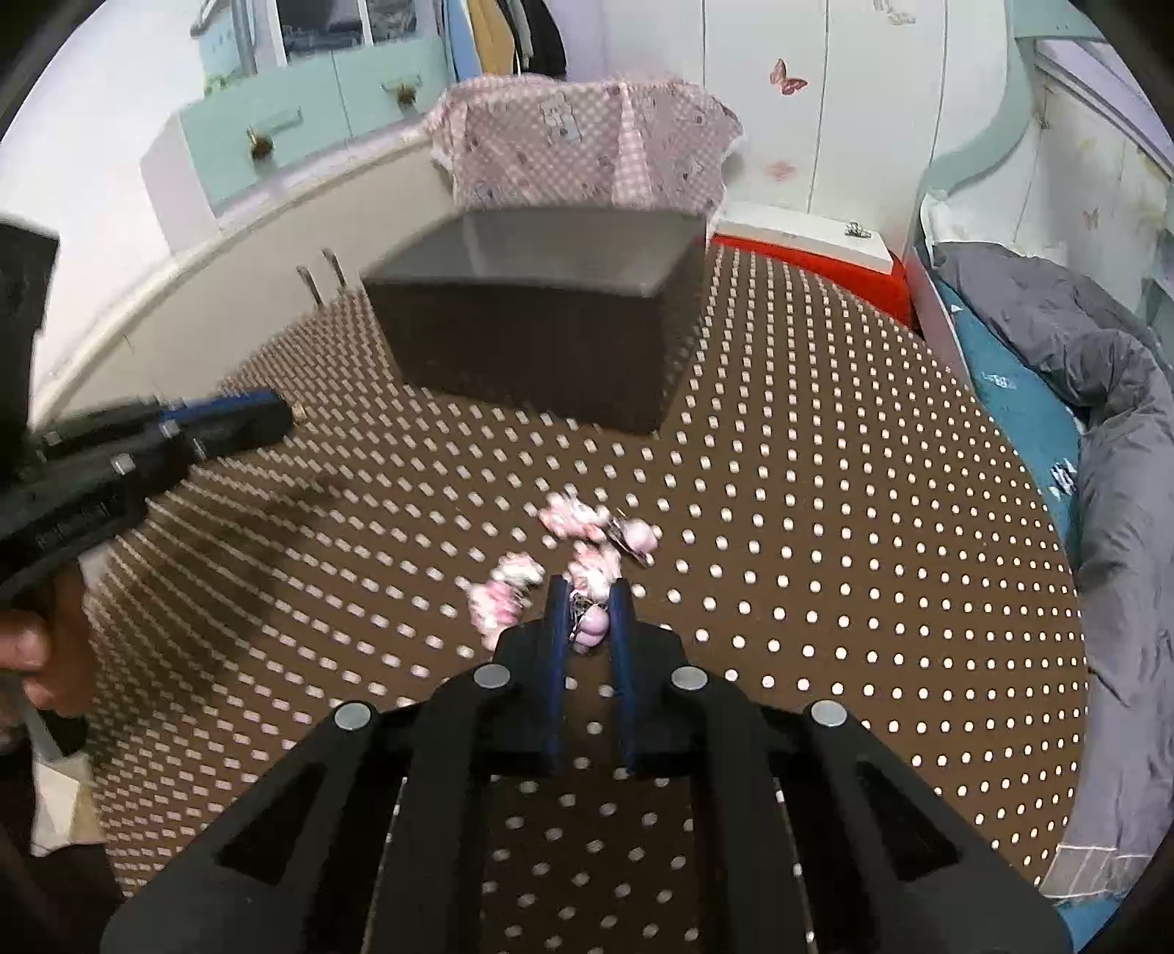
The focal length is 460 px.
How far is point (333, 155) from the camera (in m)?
0.676
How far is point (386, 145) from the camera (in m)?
0.771
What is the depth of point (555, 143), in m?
0.776
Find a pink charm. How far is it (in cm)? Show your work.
Pixel: (569, 518)
Opposite edges: (540, 510), (603, 529)
Apparent span = √((603 - 540)² + (529 - 510)²) = 66 px
Real span ≈ 2.3 cm
Distance = focal length × real span / apparent span = 460 × 2.3 / 66 = 16.0 cm
